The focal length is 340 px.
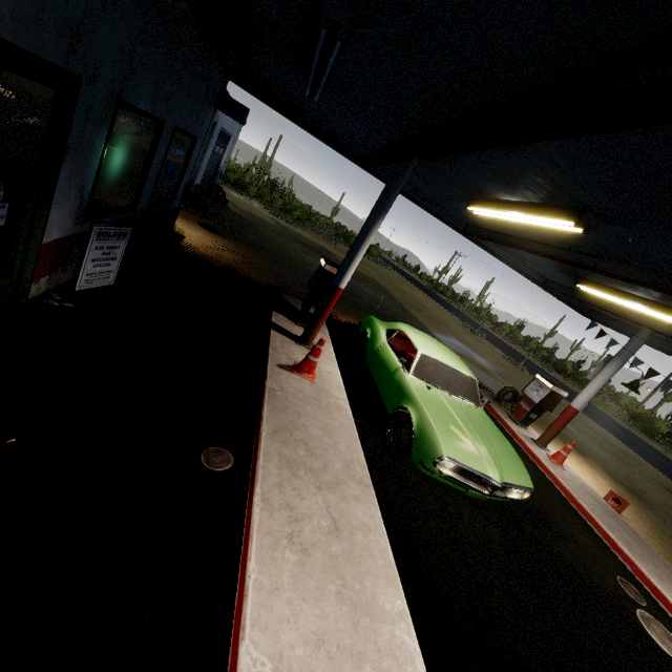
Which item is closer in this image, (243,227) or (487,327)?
(243,227)

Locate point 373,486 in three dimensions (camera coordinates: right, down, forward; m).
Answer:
(0.49, 1.98, 4.41)

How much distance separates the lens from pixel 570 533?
20.1ft

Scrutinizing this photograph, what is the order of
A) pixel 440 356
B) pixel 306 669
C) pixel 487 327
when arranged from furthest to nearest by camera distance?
pixel 487 327, pixel 440 356, pixel 306 669

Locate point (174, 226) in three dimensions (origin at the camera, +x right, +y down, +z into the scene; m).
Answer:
(-4.36, -2.97, 9.09)

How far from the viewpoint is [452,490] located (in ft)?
17.4

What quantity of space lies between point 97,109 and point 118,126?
73 cm

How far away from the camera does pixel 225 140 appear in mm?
15914

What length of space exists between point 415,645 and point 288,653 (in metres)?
1.13

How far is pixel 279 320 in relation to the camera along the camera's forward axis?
7195mm

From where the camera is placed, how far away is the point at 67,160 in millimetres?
3590

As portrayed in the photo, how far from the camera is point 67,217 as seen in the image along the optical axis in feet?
13.4

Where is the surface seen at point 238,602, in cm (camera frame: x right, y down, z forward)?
(-70, 191, 242)

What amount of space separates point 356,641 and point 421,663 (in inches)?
22.9

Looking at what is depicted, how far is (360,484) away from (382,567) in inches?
37.4

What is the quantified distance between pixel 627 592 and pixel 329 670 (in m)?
6.01

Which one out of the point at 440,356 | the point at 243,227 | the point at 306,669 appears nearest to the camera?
the point at 306,669

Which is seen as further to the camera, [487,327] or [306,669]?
[487,327]

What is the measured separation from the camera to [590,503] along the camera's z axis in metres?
7.42

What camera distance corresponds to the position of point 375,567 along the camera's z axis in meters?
3.10

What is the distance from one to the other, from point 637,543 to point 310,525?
780 centimetres

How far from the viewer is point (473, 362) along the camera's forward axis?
16.0 meters

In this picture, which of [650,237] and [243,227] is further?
[243,227]
